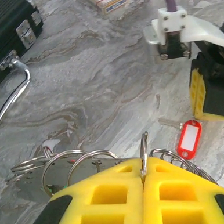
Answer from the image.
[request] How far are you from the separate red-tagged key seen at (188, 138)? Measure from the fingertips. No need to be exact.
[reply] It measures 19 cm.
